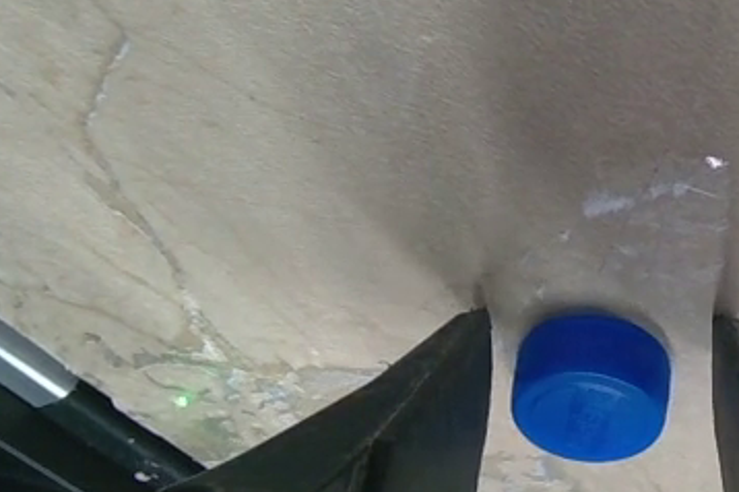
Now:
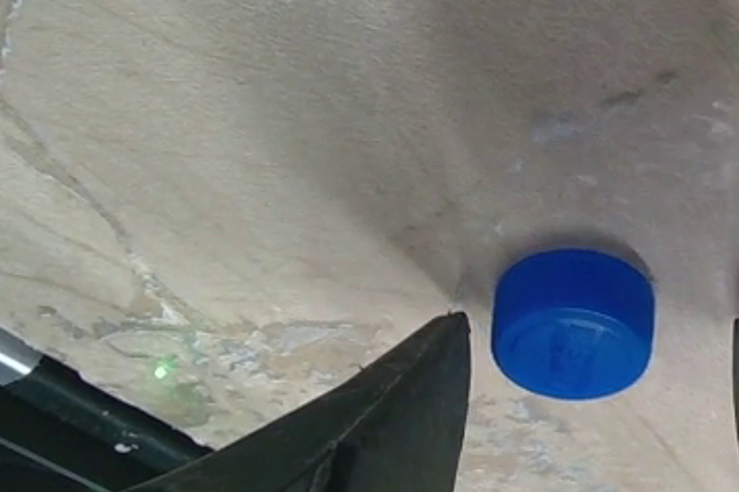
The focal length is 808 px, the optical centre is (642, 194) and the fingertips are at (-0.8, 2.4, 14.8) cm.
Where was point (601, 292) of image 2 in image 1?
[624, 360]
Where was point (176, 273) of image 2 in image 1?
[223, 312]
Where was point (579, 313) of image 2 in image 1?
[599, 378]
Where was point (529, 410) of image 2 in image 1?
[546, 468]
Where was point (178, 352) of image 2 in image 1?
[212, 387]
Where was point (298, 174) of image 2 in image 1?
[356, 228]
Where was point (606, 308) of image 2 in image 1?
[627, 376]
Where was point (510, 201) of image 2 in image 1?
[554, 268]
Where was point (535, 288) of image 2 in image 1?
[560, 352]
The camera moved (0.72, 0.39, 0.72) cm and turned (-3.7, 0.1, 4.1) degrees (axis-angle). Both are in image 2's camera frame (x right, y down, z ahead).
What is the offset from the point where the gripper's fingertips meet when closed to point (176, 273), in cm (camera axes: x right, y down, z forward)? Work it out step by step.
In image 1: (223, 312)
Lens distortion: small
With the camera's turn undone = (223, 312) rotated by (3.7, -0.1, -4.1) degrees = (232, 289)
Parallax in x = 232 - 176 = 56 px
Pixels from centre = 232 - 642 = -410 px
Depth = (focal length * move right - pixels from centre * move ahead) / parallax = (808 * 0.72 - (-410) * 0.72) / 56 = (581.76 - (-295.2)) / 56 = 876.96 / 56 = 15.7 cm
Right of the camera: about -9.2 cm
Down from the camera: about 1.6 cm
From the fingertips = (right, down, depth) - fingertips = (-9.2, 1.6, 15.7) - (-0.8, 2.4, 14.8) = (-8.4, -0.8, 0.9) cm
Between the fingers? no
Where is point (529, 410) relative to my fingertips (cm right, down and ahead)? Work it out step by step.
In image 1: (546, 468)
Lens distortion: small
With the camera's turn undone = (546, 468) rotated by (3.7, -0.1, -4.1) degrees = (564, 417)
Parallax in x = 564 - 529 = 35 px
Pixels from centre = 564 - 642 = -78 px
Depth = (focal length * move right - pixels from centre * move ahead) / parallax = (808 * 0.72 - (-78) * 0.72) / 35 = (581.76 - (-56.16)) / 35 = 637.92 / 35 = 18.2 cm
Right of the camera = (x - centre x) * depth / focal length = (529 - 642) * 18.2 / 808 = -2.5 cm
Down from the camera = (y - centre y) * depth / focal length = (410 - 194) * 18.2 / 808 = 4.9 cm
From the fingertips = (right, down, depth) - fingertips = (-2.5, 4.9, 18.2) - (-0.8, 2.4, 14.8) = (-1.7, 2.5, 3.4) cm
Between the fingers? no
